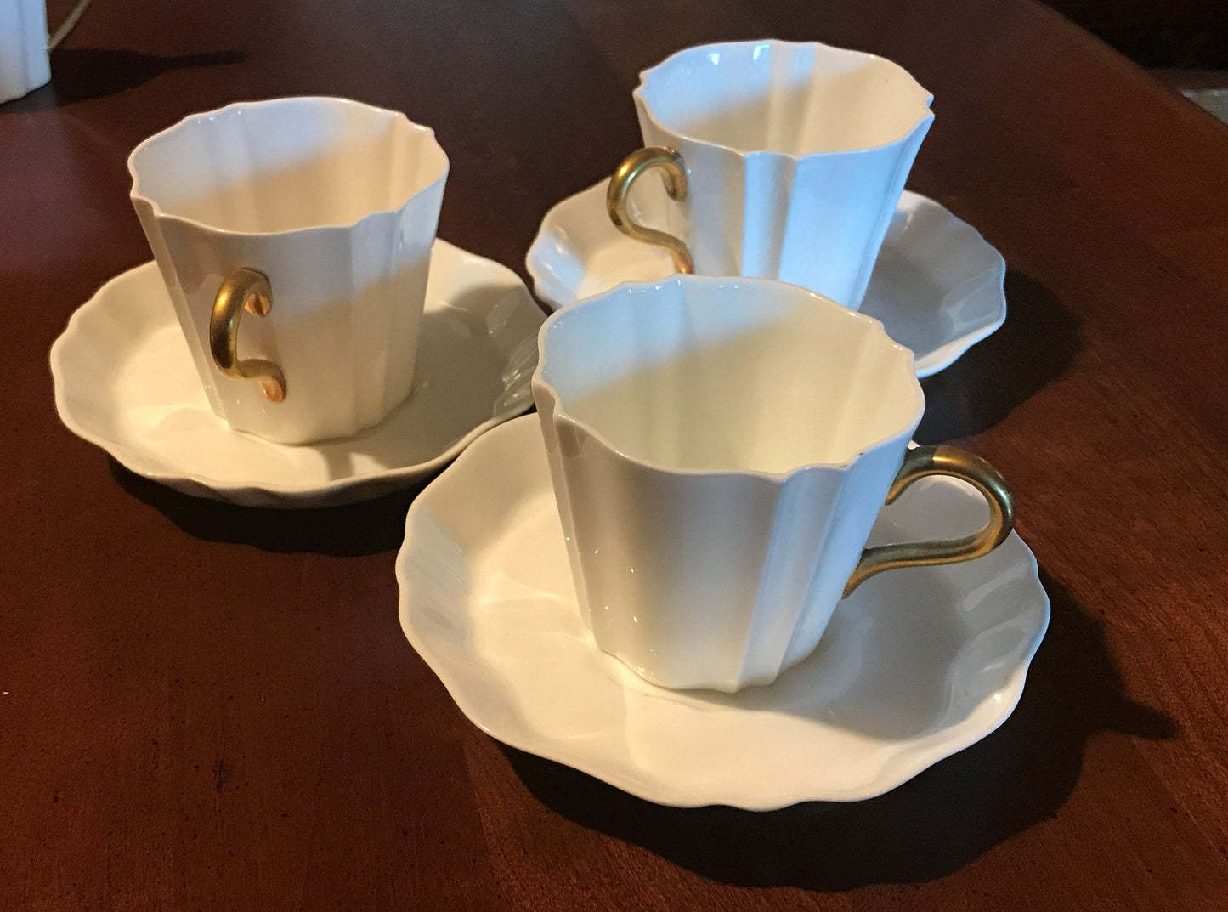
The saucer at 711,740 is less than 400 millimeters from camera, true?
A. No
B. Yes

B

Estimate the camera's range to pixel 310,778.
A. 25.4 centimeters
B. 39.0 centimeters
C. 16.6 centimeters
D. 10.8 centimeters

A

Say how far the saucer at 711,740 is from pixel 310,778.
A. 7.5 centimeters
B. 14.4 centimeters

A

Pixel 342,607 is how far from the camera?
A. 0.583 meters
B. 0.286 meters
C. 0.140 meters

B

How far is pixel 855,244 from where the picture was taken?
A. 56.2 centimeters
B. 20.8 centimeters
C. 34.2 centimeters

C

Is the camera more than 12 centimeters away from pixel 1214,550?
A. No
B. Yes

B

